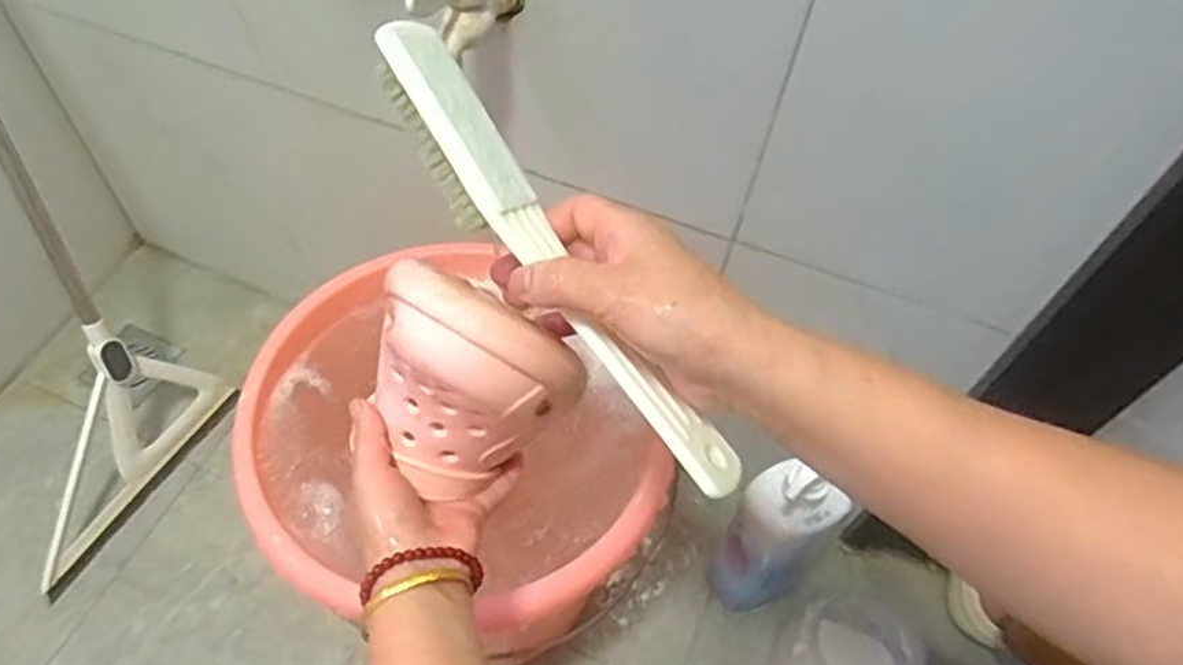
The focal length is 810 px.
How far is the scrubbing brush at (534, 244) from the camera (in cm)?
35.9
